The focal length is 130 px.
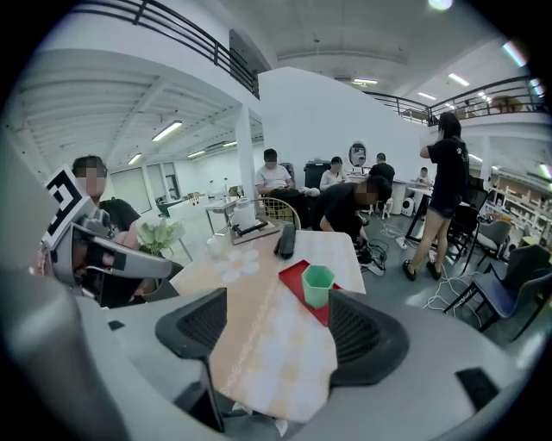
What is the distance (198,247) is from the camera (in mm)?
2213

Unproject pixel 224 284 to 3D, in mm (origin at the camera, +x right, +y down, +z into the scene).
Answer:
(-162, 189, 363)

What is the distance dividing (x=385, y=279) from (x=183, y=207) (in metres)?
4.777

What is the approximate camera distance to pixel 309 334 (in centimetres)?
21.5

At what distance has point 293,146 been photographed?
2.783 metres

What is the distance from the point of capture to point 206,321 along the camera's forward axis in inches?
2.29

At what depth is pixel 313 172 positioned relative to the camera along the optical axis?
2441 millimetres

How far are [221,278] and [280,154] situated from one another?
10.262 feet

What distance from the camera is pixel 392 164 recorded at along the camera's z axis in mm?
2411

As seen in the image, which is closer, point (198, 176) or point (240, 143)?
point (240, 143)

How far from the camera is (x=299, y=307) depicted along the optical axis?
0.913 ft

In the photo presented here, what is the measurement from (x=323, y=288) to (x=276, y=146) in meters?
3.302

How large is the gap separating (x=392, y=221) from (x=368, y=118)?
247.4cm

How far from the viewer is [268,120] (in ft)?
8.814

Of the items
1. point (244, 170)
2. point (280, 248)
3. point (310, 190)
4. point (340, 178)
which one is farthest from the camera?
point (244, 170)

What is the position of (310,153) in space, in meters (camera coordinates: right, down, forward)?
(0.788, -1.636, 2.765)

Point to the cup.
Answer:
(316, 285)

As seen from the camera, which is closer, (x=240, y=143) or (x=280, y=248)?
(x=280, y=248)
